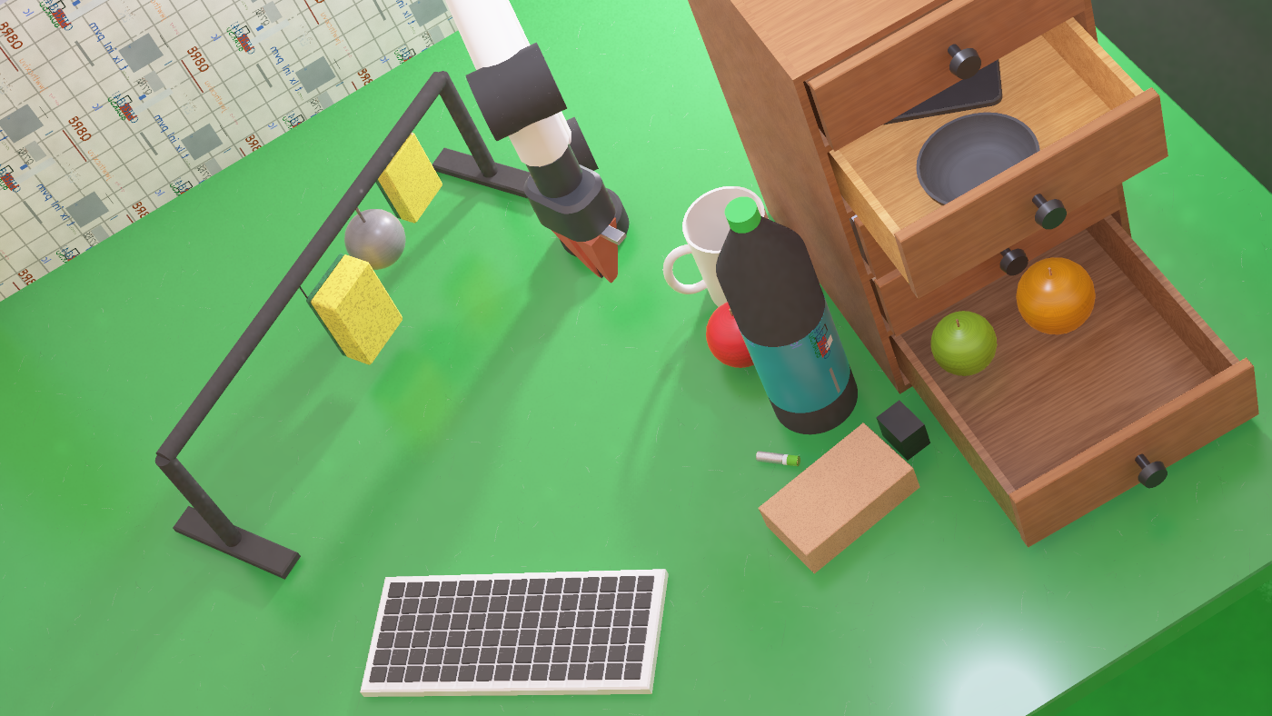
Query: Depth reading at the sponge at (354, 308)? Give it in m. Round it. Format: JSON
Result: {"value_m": 2.3}
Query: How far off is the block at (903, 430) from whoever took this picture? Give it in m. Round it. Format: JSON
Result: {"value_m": 2.1}
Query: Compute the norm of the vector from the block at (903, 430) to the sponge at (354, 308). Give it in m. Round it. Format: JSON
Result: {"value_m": 0.6}
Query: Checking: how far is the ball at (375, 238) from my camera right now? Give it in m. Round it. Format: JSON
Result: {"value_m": 2.3}
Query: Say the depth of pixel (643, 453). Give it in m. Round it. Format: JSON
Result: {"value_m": 2.2}
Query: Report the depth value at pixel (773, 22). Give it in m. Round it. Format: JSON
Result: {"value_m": 1.8}
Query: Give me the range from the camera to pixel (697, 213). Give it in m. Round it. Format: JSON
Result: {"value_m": 2.2}
